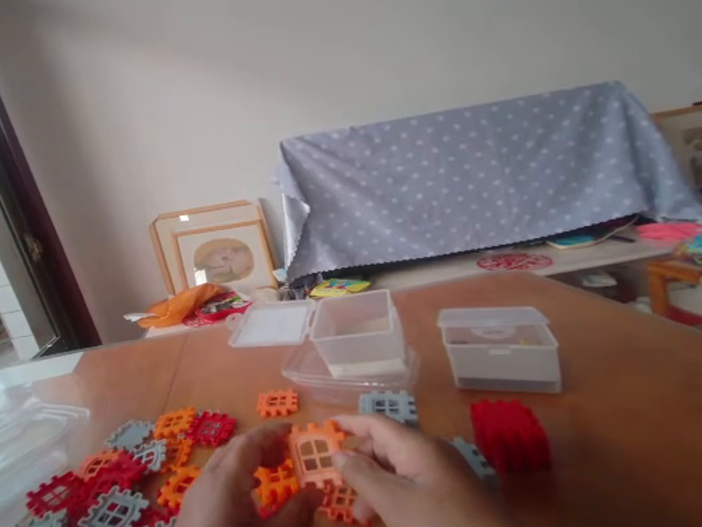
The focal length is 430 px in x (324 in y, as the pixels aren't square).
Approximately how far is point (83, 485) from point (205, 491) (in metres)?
0.303

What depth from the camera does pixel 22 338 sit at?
1617 millimetres

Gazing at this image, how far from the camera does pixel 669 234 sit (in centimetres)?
177.7

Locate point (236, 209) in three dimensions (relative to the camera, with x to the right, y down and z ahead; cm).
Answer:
(-47.4, -29.1, 168.3)

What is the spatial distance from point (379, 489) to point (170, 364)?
0.584 m

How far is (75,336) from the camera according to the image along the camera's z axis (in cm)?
156.8

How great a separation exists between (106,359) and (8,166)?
106.7 cm

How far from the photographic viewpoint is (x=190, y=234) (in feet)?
5.601

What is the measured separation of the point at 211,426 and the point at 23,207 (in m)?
1.342

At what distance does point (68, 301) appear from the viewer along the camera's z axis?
60.41 inches

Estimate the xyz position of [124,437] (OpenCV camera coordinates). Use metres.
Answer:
(-0.308, 0.308, 0.580)

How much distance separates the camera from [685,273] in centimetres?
167.8

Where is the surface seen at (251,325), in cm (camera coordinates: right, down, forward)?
(-14.4, 11.4, 61.0)

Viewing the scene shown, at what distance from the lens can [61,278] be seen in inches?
59.19

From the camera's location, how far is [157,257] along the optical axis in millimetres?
1740

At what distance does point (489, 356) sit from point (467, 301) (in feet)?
1.083

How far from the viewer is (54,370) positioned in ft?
2.727
